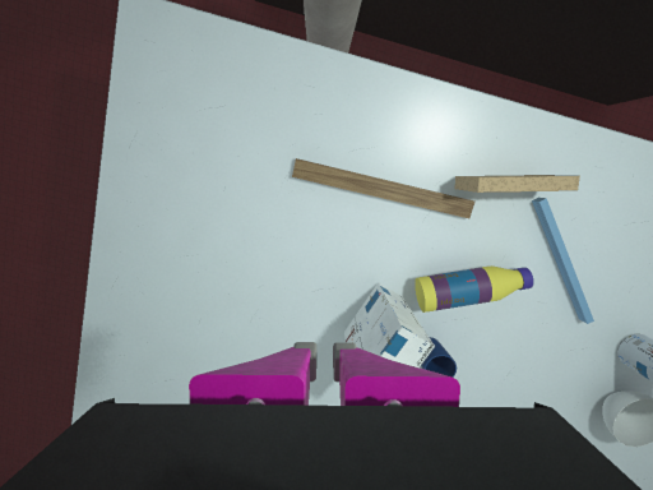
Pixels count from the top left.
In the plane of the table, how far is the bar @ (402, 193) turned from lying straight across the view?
13°
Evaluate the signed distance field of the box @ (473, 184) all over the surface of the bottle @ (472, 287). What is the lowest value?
10.4 cm
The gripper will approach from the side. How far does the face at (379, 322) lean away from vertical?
0°
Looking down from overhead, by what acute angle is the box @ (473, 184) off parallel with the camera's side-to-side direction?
1°
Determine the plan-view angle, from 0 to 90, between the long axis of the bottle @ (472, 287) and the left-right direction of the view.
9°
